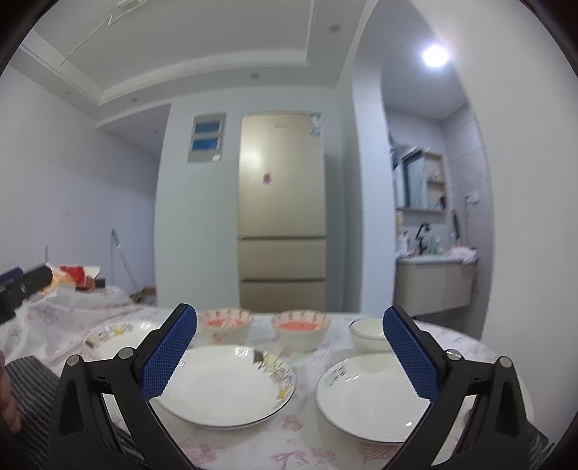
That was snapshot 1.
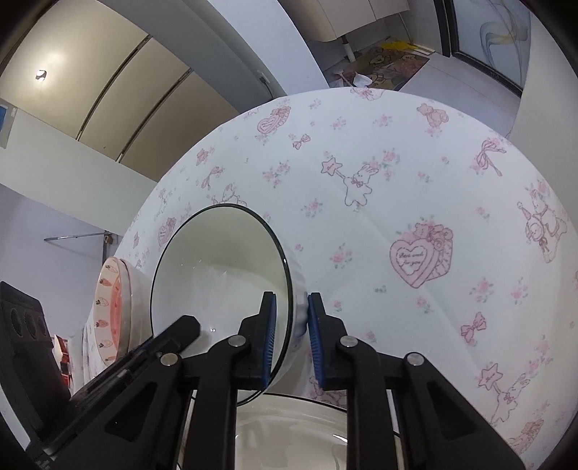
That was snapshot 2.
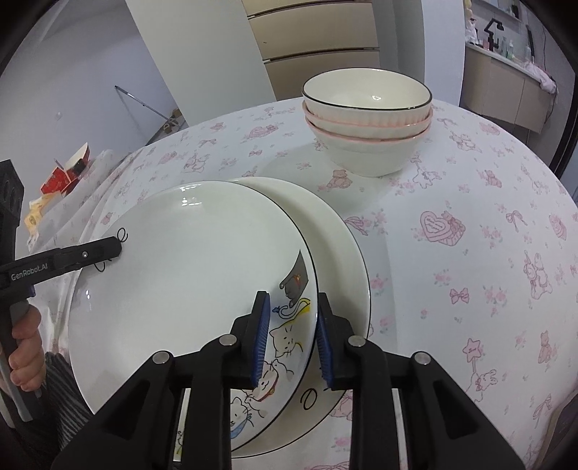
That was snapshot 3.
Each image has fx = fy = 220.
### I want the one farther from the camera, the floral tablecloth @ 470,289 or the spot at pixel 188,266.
the spot at pixel 188,266

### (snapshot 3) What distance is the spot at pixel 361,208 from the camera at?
0.19 m

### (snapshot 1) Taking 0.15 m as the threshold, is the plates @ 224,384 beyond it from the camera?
yes

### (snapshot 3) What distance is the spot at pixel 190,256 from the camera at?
0.17 m

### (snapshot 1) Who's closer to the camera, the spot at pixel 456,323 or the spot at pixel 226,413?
the spot at pixel 226,413

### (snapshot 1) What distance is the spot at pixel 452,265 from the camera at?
1.35 m

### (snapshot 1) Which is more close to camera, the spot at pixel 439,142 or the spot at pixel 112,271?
the spot at pixel 439,142

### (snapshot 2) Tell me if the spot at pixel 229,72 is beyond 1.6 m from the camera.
no

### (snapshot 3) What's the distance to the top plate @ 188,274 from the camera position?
0.17 m

